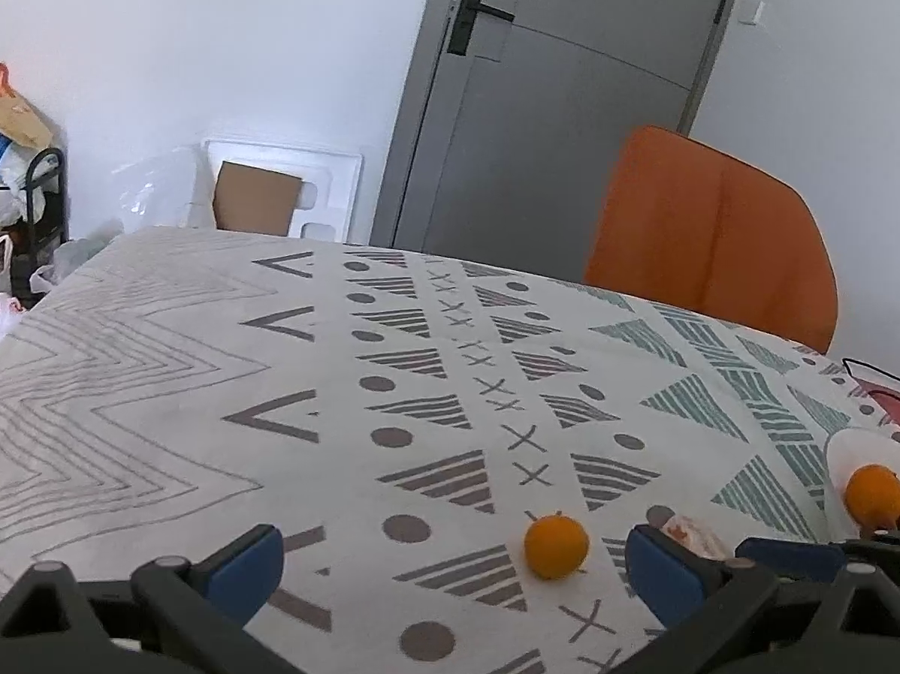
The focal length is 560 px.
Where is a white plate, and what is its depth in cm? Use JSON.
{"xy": [853, 447], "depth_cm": 30.8}
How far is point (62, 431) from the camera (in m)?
0.198
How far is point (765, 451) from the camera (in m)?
0.331
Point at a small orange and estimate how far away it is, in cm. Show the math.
Position in the image: (557, 542)
Opposite edges: (525, 554), (588, 537)
Size in the image = √((588 - 525)² + (554 - 537)²) = 65 px
True size ≈ 2.5 cm
Distance from the camera = focal length × true size / size in the image = 560 × 2.5 / 65 = 21.5 cm
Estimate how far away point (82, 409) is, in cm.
21.1
